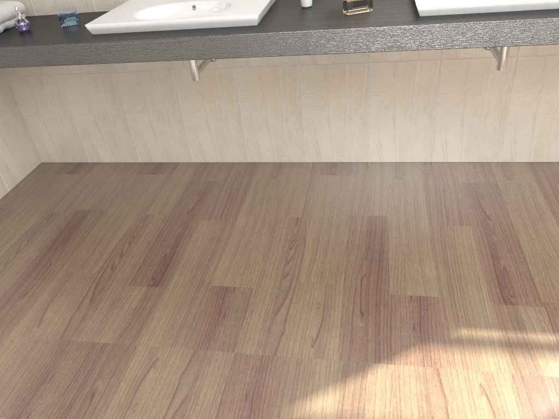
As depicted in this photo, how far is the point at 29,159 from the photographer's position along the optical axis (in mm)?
2646

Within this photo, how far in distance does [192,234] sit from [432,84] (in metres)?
1.23

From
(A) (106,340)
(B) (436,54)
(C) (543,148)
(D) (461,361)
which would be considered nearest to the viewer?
(D) (461,361)

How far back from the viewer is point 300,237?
1962 millimetres

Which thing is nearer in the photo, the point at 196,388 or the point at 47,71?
the point at 196,388

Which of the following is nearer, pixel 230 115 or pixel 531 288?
pixel 531 288

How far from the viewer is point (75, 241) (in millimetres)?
2084

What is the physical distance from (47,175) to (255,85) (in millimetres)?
1246

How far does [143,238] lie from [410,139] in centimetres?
131

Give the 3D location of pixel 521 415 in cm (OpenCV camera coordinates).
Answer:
(63, 54, 126)

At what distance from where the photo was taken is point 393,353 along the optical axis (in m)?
1.46

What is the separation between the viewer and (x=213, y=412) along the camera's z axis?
1351 mm

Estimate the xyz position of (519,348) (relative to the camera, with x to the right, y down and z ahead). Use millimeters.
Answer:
(708, 411, 1428)

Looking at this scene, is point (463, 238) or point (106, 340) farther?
point (463, 238)

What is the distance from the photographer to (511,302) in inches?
62.0

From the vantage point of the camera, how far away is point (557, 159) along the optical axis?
2233mm

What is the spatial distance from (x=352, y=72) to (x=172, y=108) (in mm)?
899

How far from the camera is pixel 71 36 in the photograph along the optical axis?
185 cm

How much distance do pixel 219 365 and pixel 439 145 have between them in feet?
4.81

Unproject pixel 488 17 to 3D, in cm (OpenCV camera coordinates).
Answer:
(66, -60, 153)

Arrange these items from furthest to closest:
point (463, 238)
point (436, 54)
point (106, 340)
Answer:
point (436, 54), point (463, 238), point (106, 340)

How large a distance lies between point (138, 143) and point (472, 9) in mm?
1717

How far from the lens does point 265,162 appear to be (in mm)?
2501
